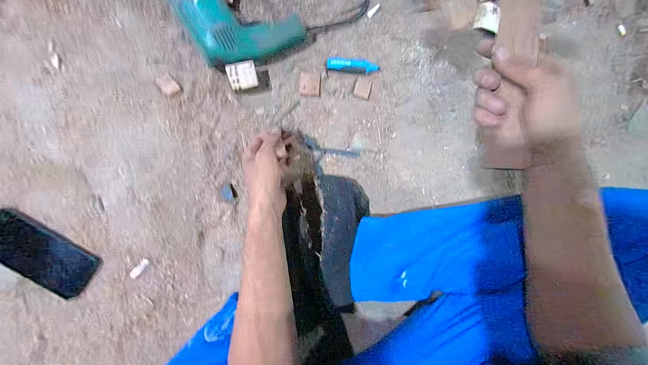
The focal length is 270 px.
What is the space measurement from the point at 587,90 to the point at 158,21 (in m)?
0.902

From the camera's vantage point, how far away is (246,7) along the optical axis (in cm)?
48.6

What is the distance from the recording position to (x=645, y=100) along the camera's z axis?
62.8cm

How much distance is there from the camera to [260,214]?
1.193ft

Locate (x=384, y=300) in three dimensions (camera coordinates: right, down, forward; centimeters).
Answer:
(8.9, 17.4, 40.5)

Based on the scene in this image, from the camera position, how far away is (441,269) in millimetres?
391

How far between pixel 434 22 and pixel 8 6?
74.9cm

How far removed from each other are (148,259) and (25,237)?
0.186 meters

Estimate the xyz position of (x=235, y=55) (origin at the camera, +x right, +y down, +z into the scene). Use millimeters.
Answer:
(-150, -214, 461)

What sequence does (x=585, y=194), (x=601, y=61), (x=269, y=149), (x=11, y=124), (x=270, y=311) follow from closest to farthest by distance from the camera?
(x=585, y=194), (x=270, y=311), (x=269, y=149), (x=11, y=124), (x=601, y=61)

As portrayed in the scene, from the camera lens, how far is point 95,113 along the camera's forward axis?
0.464 meters

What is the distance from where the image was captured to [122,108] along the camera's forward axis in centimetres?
47.1

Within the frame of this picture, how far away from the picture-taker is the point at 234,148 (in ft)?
1.605

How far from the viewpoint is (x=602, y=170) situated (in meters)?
0.640

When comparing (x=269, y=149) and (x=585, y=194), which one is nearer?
(x=585, y=194)

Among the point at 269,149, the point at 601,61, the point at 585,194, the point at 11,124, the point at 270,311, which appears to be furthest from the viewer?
the point at 601,61

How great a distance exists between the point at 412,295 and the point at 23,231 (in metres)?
0.619

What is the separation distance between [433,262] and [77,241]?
0.570m

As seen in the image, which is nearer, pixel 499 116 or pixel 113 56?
pixel 499 116

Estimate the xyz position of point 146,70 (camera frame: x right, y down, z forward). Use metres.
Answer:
(-0.307, -0.193, 0.471)

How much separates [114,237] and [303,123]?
0.379 metres

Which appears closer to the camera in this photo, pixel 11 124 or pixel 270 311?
pixel 270 311

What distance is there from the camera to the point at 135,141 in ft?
1.553
